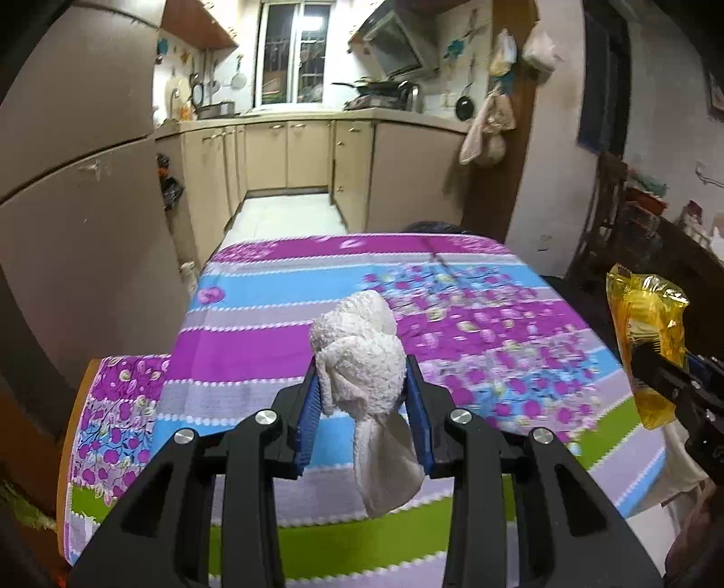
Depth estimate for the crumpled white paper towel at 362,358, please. Its depth is about 3.9 in.
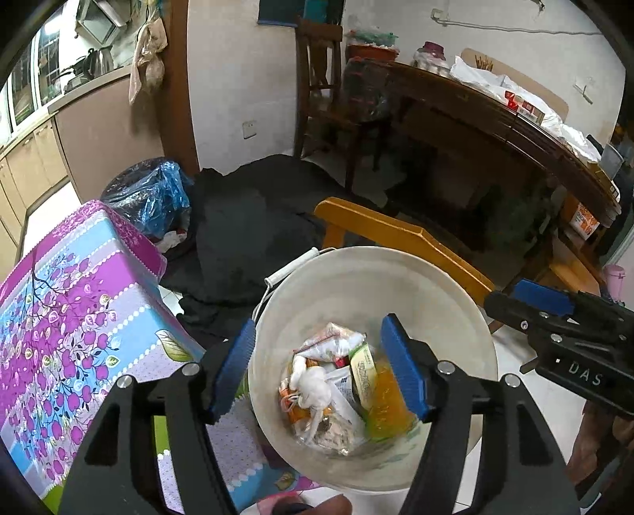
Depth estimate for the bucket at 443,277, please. Its depth is about 10.0 in.
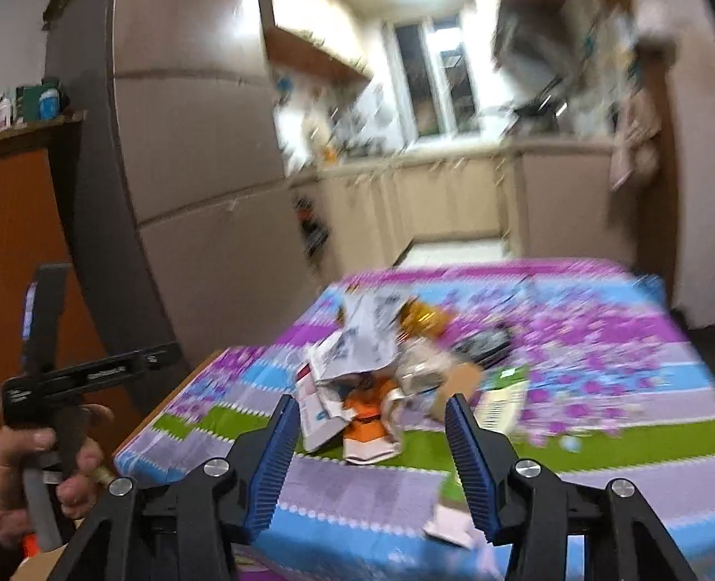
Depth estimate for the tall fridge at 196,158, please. Its depth is about 27.6 in.
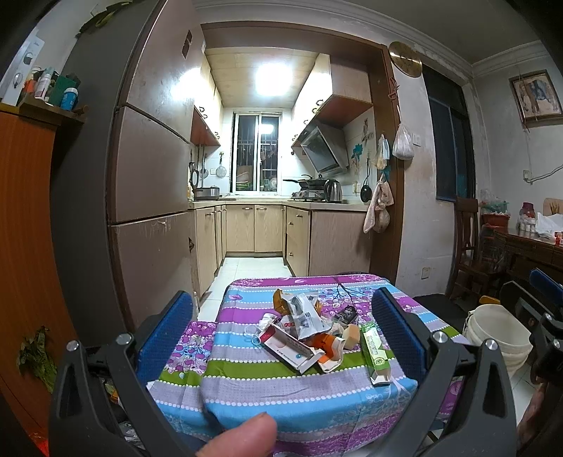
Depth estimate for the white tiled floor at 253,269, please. Its depth is about 101.1 in.
